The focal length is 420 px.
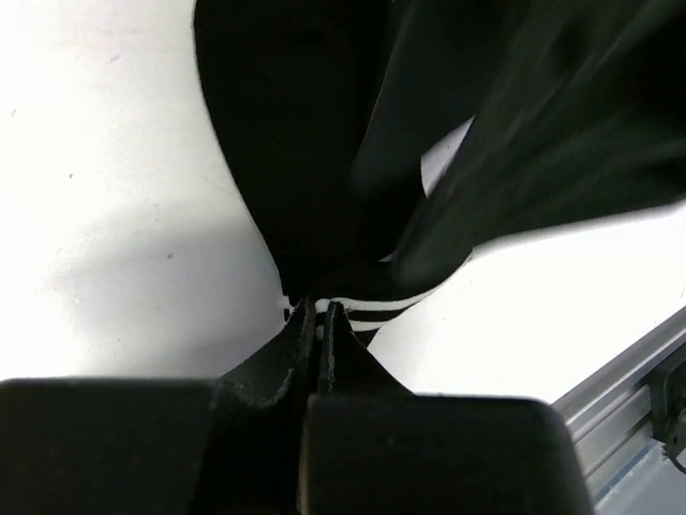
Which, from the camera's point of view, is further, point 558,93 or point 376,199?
point 376,199

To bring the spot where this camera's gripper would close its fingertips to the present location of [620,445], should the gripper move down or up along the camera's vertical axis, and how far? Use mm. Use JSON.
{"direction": "down", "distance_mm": 109}

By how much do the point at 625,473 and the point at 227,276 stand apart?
30.8 cm

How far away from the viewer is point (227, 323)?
14.3 cm

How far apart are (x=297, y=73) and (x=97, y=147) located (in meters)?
0.069

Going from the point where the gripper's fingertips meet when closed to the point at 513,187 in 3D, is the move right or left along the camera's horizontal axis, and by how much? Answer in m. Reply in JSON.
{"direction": "right", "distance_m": 0.050}

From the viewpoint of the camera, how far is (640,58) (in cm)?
8.4

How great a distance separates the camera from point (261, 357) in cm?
9.1

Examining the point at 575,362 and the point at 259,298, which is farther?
the point at 575,362

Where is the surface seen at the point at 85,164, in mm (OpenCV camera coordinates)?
(-74, -27, 119)

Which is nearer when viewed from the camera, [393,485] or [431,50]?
[393,485]

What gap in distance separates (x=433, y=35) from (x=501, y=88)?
41mm

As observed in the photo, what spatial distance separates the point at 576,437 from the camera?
0.834ft

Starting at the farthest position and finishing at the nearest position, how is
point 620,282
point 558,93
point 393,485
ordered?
point 620,282
point 558,93
point 393,485

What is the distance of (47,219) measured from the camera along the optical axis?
11.6 cm

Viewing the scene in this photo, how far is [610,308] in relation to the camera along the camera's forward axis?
0.889 feet

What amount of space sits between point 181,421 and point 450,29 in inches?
4.98

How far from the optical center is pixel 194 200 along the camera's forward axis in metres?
0.136

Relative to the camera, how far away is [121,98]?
0.123 meters

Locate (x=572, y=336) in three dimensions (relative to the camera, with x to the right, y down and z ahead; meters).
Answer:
(0.139, 0.046, 0.250)

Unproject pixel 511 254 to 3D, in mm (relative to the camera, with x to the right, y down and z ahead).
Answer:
(89, -3, 217)

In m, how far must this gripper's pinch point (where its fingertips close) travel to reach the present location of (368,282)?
0.020

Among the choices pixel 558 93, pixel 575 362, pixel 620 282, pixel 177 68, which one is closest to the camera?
pixel 558 93

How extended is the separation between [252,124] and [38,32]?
0.202ft

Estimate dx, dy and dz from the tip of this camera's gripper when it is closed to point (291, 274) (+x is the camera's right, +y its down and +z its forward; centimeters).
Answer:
(-1.2, -1.3, 0.1)

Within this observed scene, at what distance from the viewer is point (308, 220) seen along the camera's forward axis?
0.150 meters

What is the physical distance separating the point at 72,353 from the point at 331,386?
0.089m
